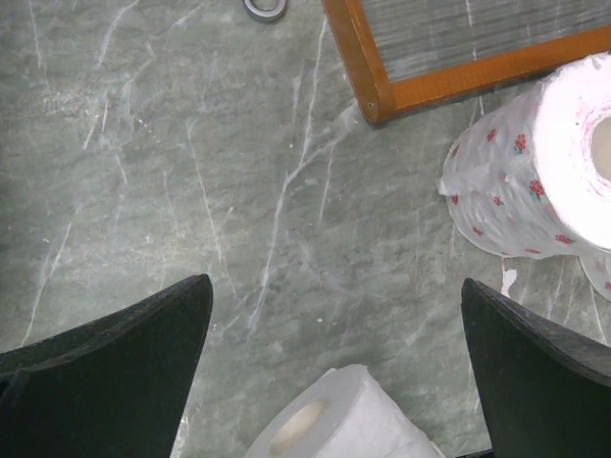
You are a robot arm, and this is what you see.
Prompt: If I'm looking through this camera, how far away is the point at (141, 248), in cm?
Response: 30.3 cm

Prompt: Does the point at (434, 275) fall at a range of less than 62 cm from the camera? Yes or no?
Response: yes

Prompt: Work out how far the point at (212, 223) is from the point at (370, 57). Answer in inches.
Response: 6.1 in

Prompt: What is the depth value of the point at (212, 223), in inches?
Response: 12.2 in

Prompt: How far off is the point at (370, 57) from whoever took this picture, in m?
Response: 0.292 m

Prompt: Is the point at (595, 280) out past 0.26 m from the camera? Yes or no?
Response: yes

